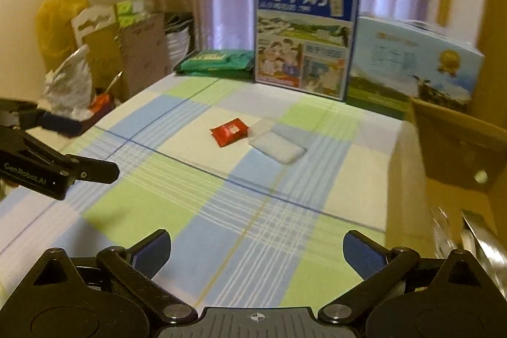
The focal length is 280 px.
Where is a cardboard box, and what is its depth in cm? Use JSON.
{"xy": [400, 60], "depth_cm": 46.0}
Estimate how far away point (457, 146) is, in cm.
33.8
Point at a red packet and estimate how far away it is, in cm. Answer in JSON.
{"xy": [226, 134], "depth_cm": 46.1}
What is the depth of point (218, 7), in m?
1.477
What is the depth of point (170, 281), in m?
0.272
